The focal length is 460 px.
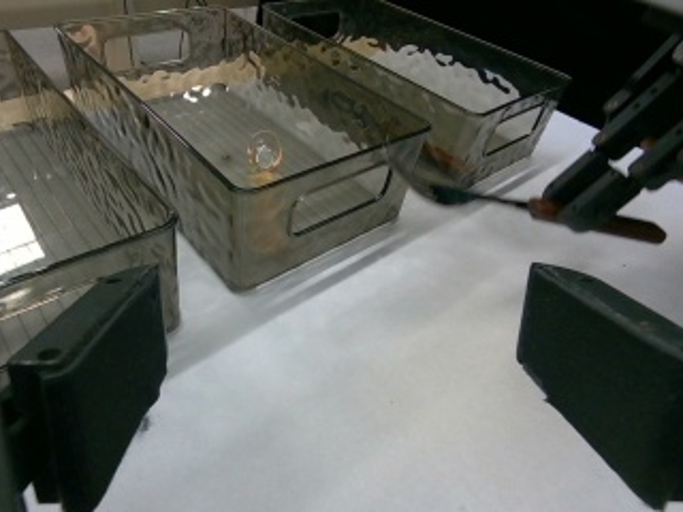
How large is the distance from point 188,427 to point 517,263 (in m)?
0.247

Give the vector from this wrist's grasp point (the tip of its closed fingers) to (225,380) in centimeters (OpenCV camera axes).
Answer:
(-6.0, 5.6, 11.8)

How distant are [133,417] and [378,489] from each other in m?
0.156

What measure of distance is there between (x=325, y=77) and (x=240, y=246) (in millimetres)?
180

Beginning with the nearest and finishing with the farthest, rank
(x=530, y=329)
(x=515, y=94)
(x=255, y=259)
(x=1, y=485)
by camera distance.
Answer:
(x=1, y=485)
(x=530, y=329)
(x=255, y=259)
(x=515, y=94)

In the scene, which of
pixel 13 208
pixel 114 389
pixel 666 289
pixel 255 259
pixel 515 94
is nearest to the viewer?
pixel 114 389

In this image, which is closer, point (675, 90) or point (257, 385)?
point (257, 385)

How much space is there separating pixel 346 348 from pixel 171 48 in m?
0.336

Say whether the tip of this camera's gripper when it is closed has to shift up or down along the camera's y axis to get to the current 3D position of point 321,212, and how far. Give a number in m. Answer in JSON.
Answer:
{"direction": "up", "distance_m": 0.040}

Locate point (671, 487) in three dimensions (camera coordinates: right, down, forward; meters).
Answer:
(0.047, 0.033, 0.070)

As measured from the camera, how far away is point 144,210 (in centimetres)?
22.8

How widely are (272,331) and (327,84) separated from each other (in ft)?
0.677

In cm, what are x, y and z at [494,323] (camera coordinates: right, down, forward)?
(9.4, 4.2, 29.4)

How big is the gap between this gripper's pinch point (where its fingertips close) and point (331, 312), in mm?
166

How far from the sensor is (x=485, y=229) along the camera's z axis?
365 millimetres

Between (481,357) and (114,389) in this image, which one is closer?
(114,389)

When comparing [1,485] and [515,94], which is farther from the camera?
[515,94]

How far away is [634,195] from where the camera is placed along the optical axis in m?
0.266

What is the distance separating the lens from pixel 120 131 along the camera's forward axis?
31.5 cm

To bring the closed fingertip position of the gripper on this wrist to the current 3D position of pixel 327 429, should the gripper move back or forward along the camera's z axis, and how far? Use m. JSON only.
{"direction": "forward", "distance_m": 0.109}

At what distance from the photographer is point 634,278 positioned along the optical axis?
1.154 ft

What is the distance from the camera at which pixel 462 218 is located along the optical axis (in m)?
0.371

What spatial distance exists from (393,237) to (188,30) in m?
0.278

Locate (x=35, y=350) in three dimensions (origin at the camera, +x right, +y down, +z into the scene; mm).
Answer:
(-45, 14, 64)

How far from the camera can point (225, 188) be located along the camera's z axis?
0.228 m

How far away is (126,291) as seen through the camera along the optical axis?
84 mm

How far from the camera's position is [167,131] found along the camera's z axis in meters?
0.255
